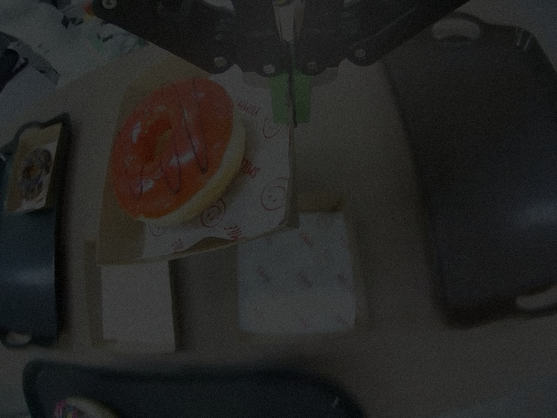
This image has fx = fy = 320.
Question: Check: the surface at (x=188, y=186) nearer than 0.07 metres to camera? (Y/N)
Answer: N

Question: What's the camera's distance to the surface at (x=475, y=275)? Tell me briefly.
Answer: I'd estimate 0.29 metres.

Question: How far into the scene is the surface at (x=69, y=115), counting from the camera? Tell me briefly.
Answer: Approximately 0.43 metres.

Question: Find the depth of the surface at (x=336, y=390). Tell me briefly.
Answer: The surface at (x=336, y=390) sits about 0.29 metres away.

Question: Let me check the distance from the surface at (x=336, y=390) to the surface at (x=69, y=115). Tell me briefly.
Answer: Best guess: 0.55 metres.

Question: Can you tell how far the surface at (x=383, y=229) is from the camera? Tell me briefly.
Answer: The camera is 0.32 metres from the surface at (x=383, y=229).

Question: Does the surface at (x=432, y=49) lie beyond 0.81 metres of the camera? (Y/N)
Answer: N

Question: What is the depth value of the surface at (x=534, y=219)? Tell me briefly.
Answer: Roughly 0.28 metres from the viewpoint.

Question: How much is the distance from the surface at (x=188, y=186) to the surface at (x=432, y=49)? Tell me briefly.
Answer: Best guess: 0.39 metres.

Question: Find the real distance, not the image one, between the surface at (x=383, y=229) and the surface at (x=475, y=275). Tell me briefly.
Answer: It's about 0.12 metres.

